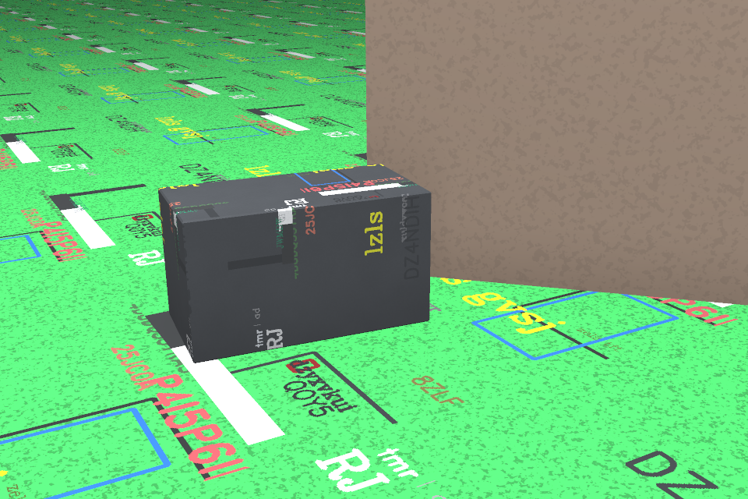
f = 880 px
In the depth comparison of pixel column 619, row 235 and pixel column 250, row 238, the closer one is pixel column 250, row 238.
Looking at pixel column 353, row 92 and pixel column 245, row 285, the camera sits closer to pixel column 245, row 285.
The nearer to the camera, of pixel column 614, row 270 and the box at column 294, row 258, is the box at column 294, row 258.
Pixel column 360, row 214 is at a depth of 432 mm.
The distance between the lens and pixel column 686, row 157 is 468 mm.
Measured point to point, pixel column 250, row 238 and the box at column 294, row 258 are 25 mm apart.
